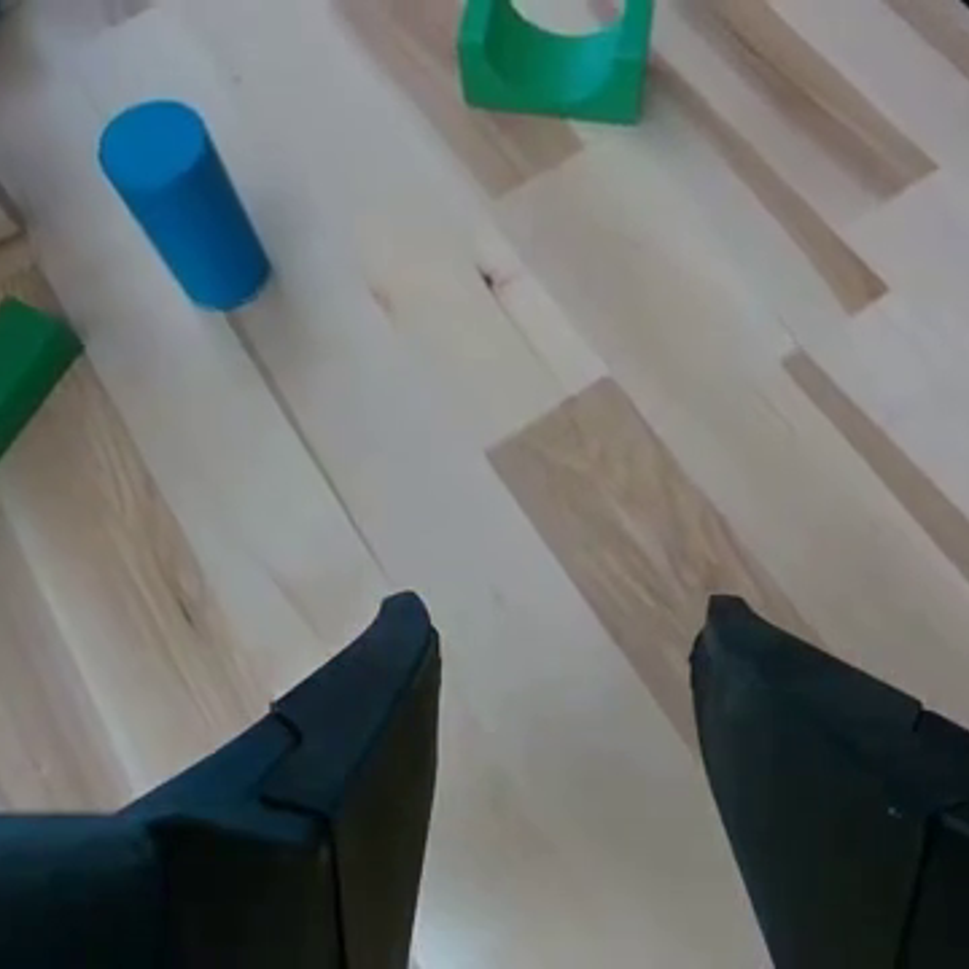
Verify: width of the blue cylinder at (187, 205) > 1 centimetre? -> yep
how long is the thing, the blue cylinder at (187, 205)
Report lengths in cm. -> 6.4
